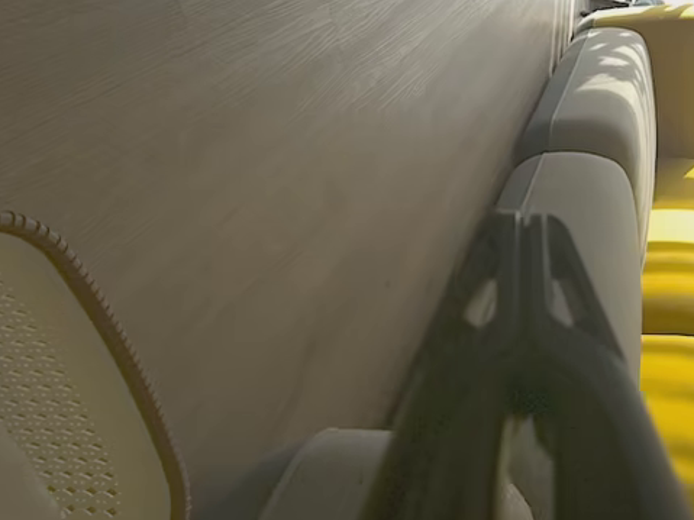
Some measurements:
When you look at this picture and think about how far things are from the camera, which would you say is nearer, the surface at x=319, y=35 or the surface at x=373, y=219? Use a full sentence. Measured from the camera, the closer of the surface at x=319, y=35 and the surface at x=373, y=219 is the surface at x=319, y=35.
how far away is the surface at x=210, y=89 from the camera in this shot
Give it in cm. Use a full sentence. Relative to the camera, the surface at x=210, y=89 sits at a depth of 81.7 centimetres.
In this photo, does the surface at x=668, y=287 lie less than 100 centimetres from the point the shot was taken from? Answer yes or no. no
